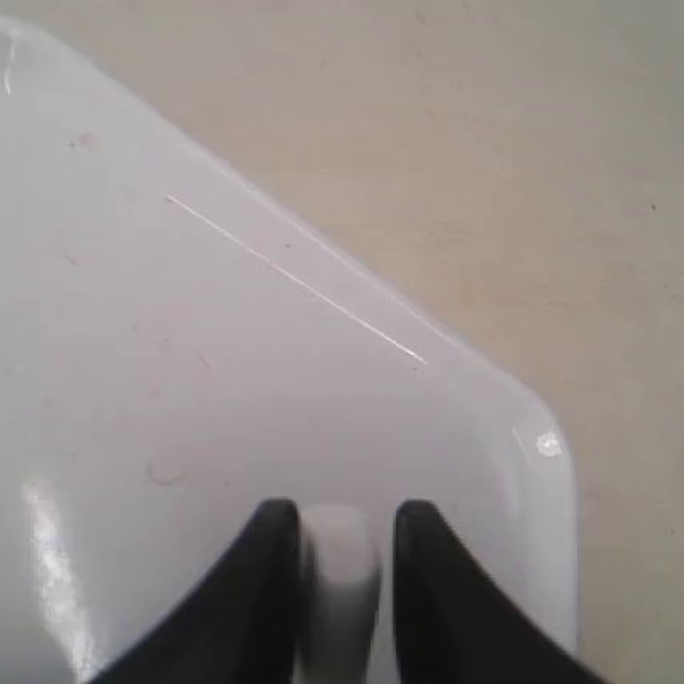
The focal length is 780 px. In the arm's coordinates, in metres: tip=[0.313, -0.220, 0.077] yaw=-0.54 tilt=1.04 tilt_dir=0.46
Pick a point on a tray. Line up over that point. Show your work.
Tray: at (75, 317)
Where the gripper would land: (102, 610)
Gap right in the image ≈ -0.016 m
Gap up in the image ≈ 0.069 m
Image right, in the arm's axes = (cos(yaw), sin(yaw)) = (cos(-0.54), sin(-0.54)) = (0.858, -0.514)
Image up, in the arm's axes = (-sin(yaw), cos(yaw)) = (0.514, 0.858)
Move = gap right · image right + gap up · image up = -0.016 · (0.858, -0.514) + 0.069 · (0.514, 0.858) = (0.022, 0.067) m
Target = tip + move = (0.313, -0.220) + (0.022, 0.067) = (0.335, -0.153) m
Length of the move = √(0.022² + 0.067²) = 0.071 m
Lined up before the move (within 0.02 m)? 0.071 ≥ 0.02, so no
